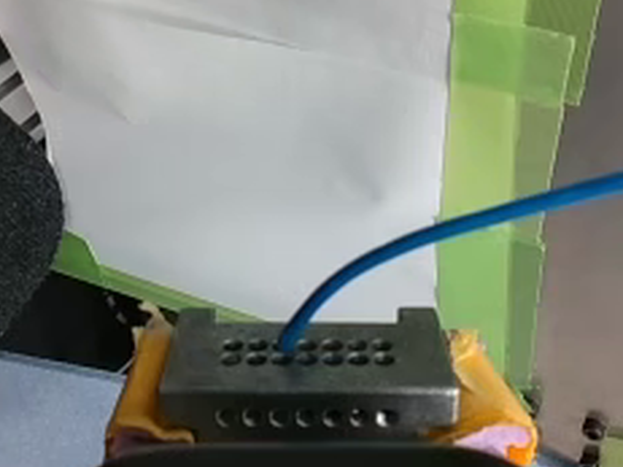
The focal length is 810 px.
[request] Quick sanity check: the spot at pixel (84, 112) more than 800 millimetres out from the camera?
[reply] no
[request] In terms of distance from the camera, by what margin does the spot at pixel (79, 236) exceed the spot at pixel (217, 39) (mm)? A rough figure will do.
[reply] roughly 173 millimetres
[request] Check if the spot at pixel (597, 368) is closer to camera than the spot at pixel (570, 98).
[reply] no
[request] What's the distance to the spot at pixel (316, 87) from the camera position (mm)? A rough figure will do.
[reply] roughly 315 millimetres
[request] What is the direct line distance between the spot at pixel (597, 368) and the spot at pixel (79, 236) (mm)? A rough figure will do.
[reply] roughly 312 millimetres
